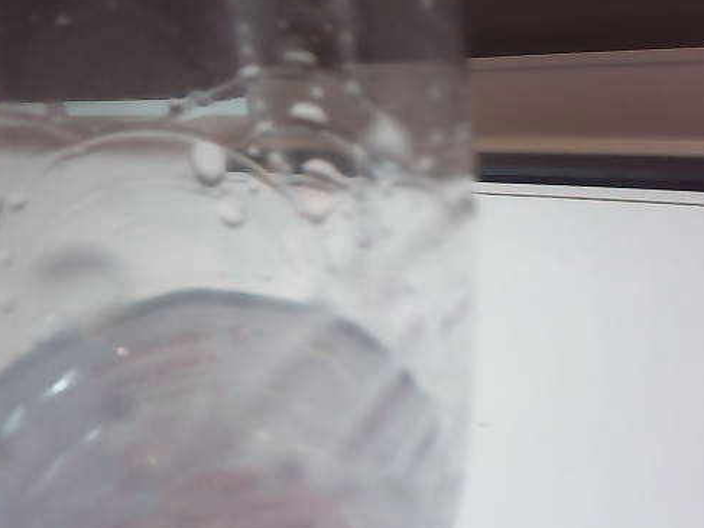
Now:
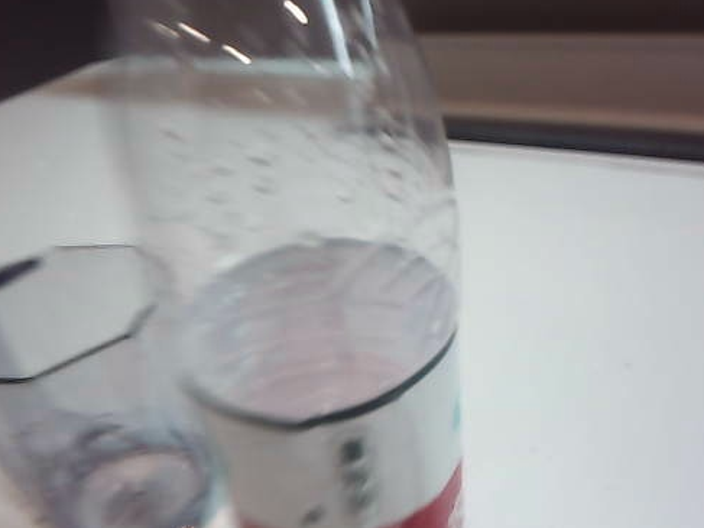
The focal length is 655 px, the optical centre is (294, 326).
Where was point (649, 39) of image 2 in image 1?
[515, 58]
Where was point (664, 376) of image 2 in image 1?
[523, 439]
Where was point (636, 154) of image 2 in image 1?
[507, 179]
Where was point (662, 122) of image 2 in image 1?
[536, 145]
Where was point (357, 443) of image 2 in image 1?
moved
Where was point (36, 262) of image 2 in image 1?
out of view
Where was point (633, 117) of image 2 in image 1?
[507, 142]
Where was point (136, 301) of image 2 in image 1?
out of view
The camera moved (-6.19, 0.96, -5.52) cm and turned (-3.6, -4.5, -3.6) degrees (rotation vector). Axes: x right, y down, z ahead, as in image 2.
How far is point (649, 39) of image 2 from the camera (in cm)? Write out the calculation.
Match in image 1: (515, 58)
Lens distortion: small
Without the rotation = (515, 58) rotated by (3.6, 4.5, 3.6) degrees = (600, 16)
Shift in x = 600 - 649 = -49 px
Pixels from centre = 600 - 294 = 306 px
Depth = (focal length * move right - pixels from centre * move ahead) / shift = (655 * (-6.19) - 306 * (-5.52)) / (-49) = (-4054.45 - (-1689.12)) / (-49) = -2365.33 / (-49) = 48.3 cm
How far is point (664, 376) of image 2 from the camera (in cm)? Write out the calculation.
Match in image 1: (523, 439)
Lens distortion: small
Without the rotation = (523, 439) rotated by (3.6, 4.5, 3.6) degrees = (573, 416)
Shift in x = 573 - 664 = -91 px
Pixels from centre = 573 - 294 = 279 px
Depth = (focal length * move right - pixels from centre * move ahead) / shift = (655 * (-6.19) - 279 * (-5.52)) / (-91) = (-4054.45 - (-1540.08)) / (-91) = -2514.37 / (-91) = 27.6 cm
